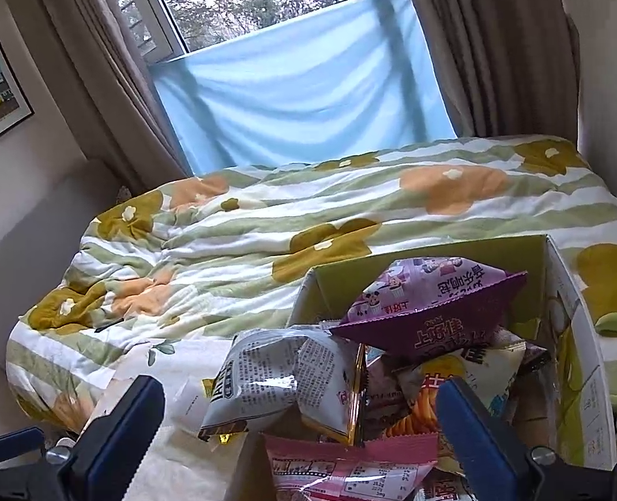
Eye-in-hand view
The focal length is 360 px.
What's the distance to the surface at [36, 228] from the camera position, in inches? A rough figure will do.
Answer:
46 in.
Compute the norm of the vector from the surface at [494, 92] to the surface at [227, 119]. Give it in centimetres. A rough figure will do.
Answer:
Somewhere around 117 cm.
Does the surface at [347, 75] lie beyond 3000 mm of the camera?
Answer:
no
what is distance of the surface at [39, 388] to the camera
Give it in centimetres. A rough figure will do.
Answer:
The surface at [39, 388] sits about 82 cm away.
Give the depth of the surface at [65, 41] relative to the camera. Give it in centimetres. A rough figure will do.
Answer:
The depth is 112 cm.
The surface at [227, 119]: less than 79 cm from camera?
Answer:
no
